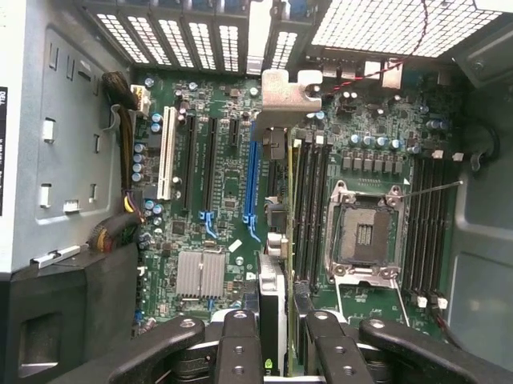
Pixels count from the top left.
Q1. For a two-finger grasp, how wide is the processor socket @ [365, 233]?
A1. About 7.5 cm

